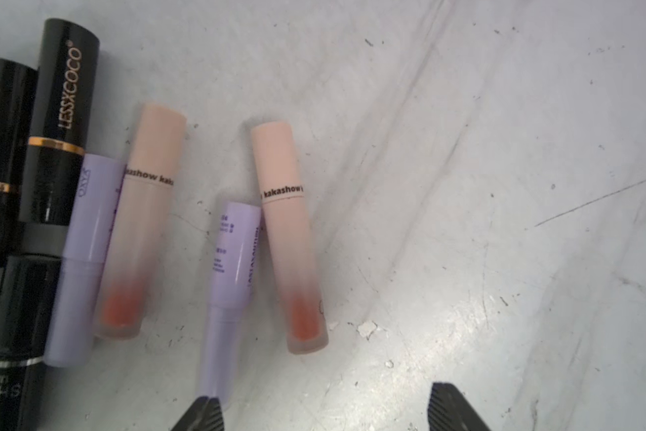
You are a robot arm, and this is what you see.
Input: Judging by the photo, is the beige tube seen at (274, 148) more to the left or more to the right than the black lipstick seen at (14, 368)? Answer in JSON.
Output: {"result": "right"}
Input: Is the measured width of the beige tube above 7.3 mm? Answer in JSON.
Output: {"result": true}
Input: On screen, must the beige tube move down or up to reach the black lipstick? Answer in JSON.
Output: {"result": "down"}
